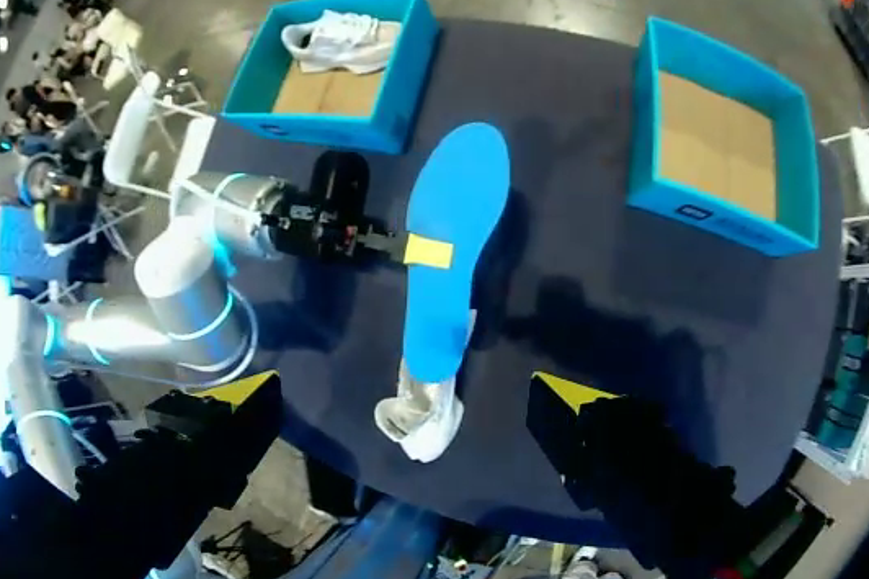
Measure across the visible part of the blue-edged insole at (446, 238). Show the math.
True span ≈ 25.4 cm
Edge pixels: (409, 372), (479, 123)
Span in pixels = √((479 - 409)² + (372 - 123)²) = 259 px
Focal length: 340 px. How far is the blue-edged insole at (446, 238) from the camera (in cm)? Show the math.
Distance from the camera = focal length × true span / span in pixels = 340 × 25.4 / 259 = 33.3 cm
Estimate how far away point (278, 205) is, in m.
0.340
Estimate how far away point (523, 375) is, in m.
0.517
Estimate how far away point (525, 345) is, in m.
0.521
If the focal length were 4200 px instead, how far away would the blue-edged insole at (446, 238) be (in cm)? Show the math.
Distance from the camera = focal length × true span / span in pixels = 4200 × 25.4 / 259 = 411.9 cm
